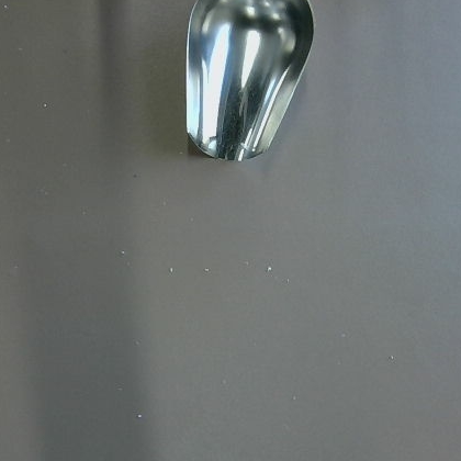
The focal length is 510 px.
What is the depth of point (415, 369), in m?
0.41
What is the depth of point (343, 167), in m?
0.42
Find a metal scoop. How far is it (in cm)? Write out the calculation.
Pixel: (253, 24)
Edges: (188, 47), (310, 47)
Size in pixels = 310 − 188 = 122 px
Actual size ≈ 9.4 cm
Depth = focal length × actual size / size in pixels = 510 × 9.4 / 122 = 39.3 cm
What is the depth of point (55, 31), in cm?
43.0
